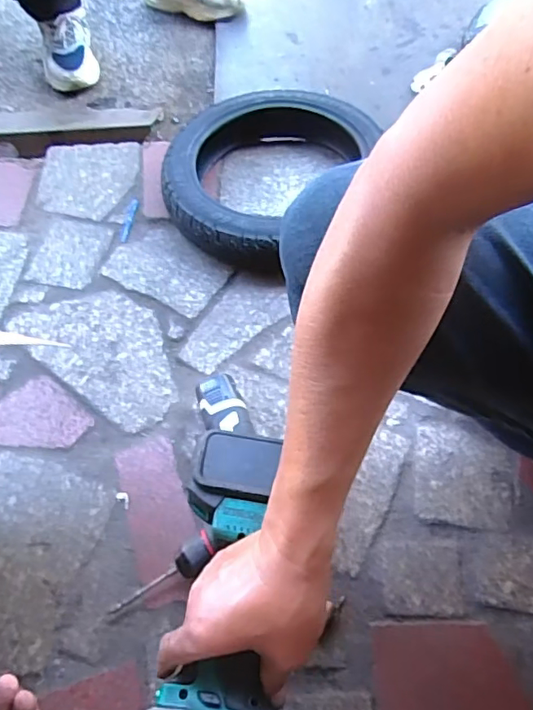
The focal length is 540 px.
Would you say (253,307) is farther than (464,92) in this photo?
Yes

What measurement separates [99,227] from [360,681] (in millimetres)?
708

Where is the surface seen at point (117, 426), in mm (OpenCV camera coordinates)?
(-185, 89, 673)

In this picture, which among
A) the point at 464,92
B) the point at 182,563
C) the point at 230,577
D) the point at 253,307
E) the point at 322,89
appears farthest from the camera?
the point at 322,89

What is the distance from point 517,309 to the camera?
342 millimetres

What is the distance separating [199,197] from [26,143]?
49.1cm

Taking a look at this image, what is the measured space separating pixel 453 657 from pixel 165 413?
16.32 inches

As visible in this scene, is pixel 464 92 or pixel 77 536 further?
pixel 77 536

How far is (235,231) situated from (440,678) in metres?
0.57

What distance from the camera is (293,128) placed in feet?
2.99

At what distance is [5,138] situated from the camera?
1.04 metres

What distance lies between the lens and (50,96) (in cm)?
115.5

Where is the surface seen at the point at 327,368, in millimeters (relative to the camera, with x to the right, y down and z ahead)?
(33, 7, 298)

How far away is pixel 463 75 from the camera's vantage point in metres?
0.23

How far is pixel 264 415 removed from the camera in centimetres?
66.8

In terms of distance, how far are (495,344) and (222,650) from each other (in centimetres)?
26.2

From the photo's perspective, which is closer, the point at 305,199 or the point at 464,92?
the point at 464,92

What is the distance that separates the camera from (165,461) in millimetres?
645

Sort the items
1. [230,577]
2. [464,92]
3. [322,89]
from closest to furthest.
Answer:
1. [464,92]
2. [230,577]
3. [322,89]

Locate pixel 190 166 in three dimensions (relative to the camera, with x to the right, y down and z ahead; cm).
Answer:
(-11.5, -28.5, 81.7)

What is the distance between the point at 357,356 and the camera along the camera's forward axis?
0.961 ft

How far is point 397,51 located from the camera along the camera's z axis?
45.90 inches

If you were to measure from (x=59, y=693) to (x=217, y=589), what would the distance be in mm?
306
